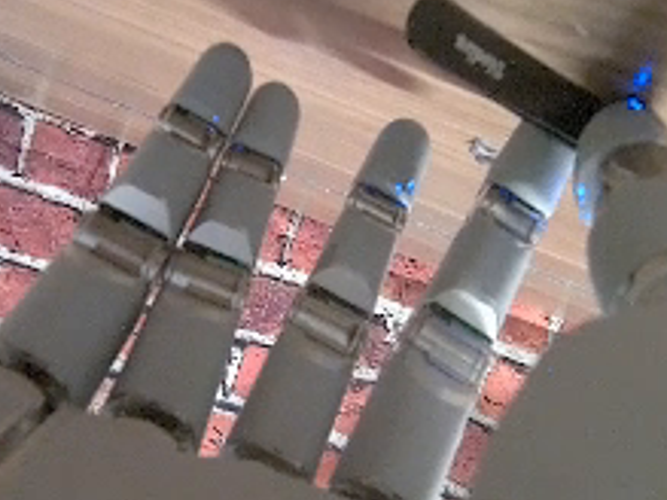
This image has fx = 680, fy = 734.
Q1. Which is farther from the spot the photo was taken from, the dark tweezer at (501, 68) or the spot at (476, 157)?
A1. the spot at (476, 157)

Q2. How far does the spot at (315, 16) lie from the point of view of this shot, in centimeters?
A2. about 15.6 centimeters

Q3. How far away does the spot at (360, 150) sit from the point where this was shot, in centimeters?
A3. about 27.5 centimeters

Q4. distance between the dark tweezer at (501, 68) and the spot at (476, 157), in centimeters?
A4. about 7.8 centimeters

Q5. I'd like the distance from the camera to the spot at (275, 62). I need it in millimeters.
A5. about 203 millimeters

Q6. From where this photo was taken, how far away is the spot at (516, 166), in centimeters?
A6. about 13.3 centimeters

